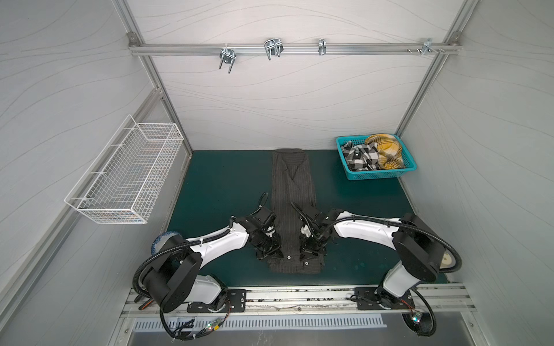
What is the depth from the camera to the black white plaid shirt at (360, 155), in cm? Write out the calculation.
Opposite edges: (343, 155), (378, 155)
Actual size ≈ 18.3 cm
Size in the image = 378 - 343 = 35 px
Focal length ≈ 210 px
Distance = focal length × actual size / size in the image = 210 × 18.3 / 35 = 109.8 cm
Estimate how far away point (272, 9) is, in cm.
74.8
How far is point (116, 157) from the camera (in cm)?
68.1
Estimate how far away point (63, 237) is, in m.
0.512
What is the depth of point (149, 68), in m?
0.875
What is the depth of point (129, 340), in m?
0.683
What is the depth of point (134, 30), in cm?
77.7
